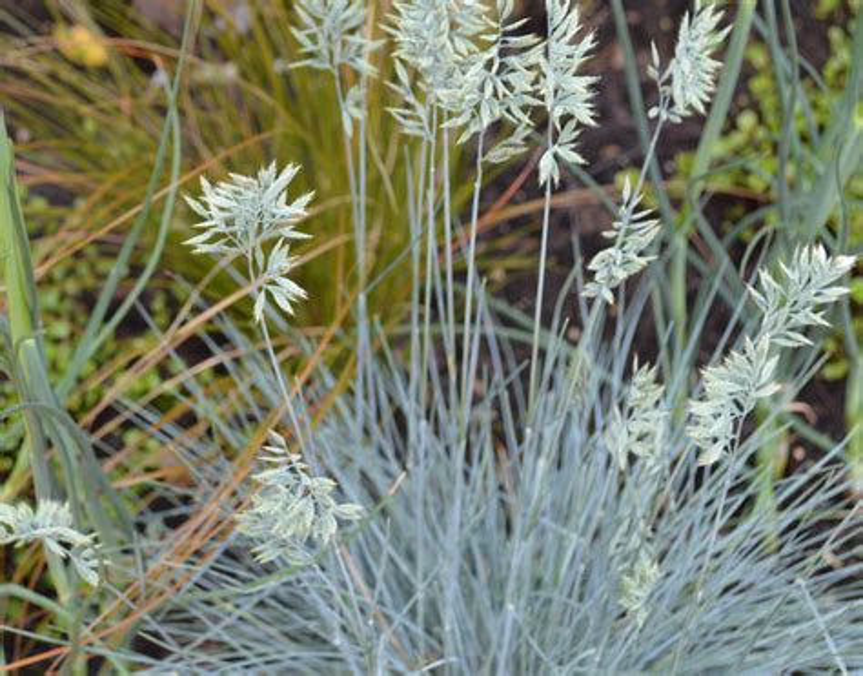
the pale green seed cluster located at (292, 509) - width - 1.6 in
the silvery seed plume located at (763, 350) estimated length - 3.2 in
